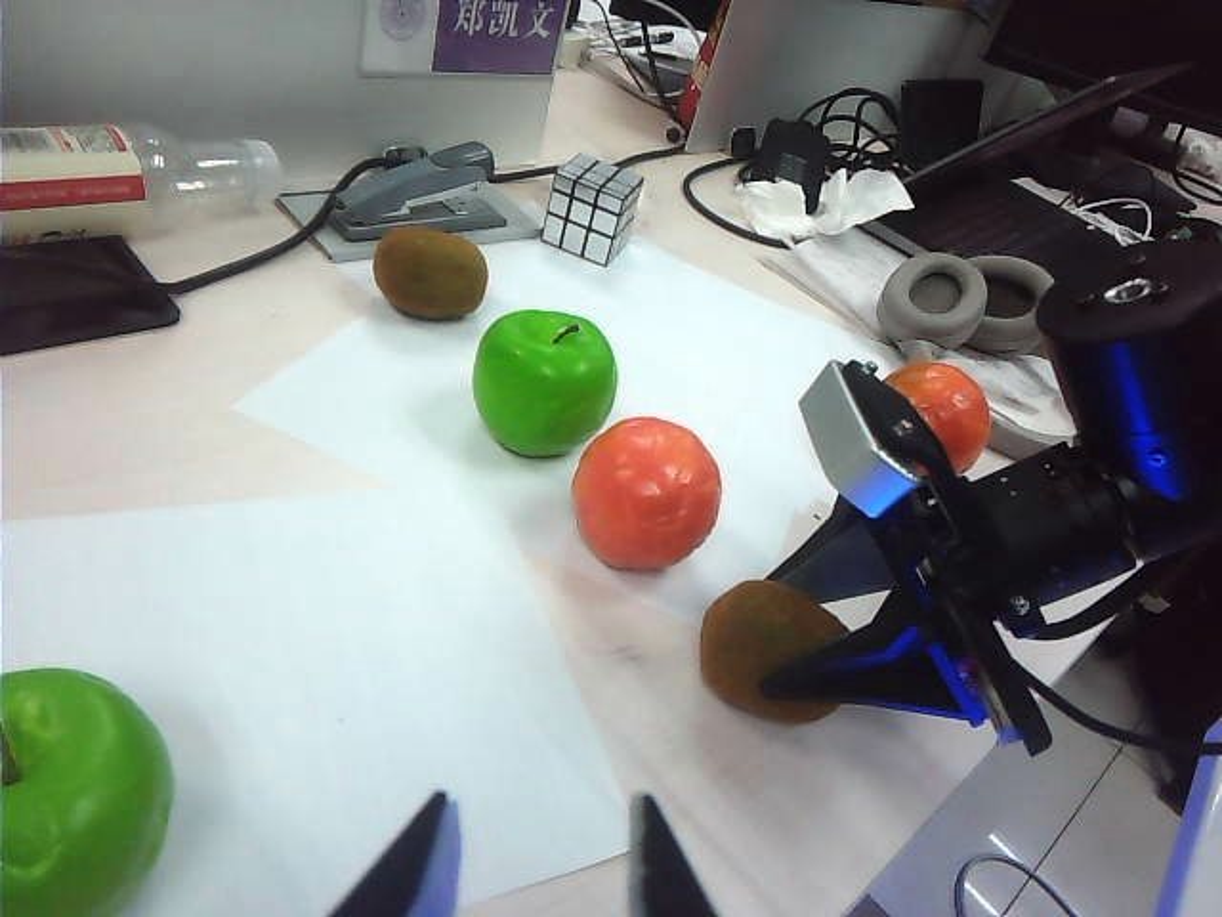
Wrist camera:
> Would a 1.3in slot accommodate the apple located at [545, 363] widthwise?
No
